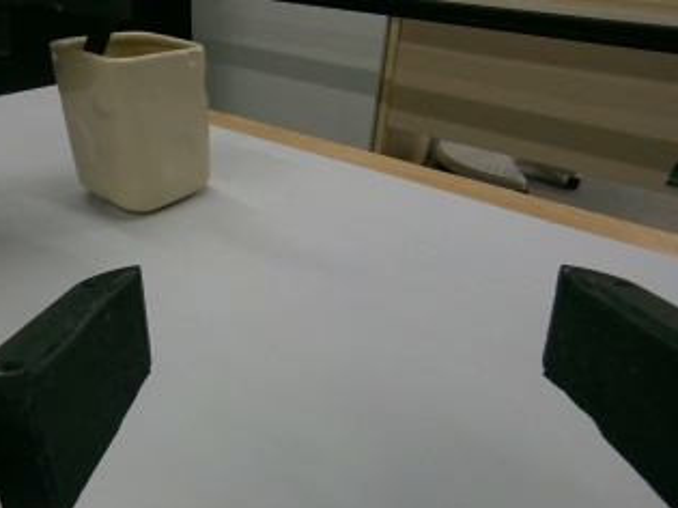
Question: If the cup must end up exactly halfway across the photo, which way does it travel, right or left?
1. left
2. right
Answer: 2. right

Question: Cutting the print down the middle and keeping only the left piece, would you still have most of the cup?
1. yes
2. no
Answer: 1. yes

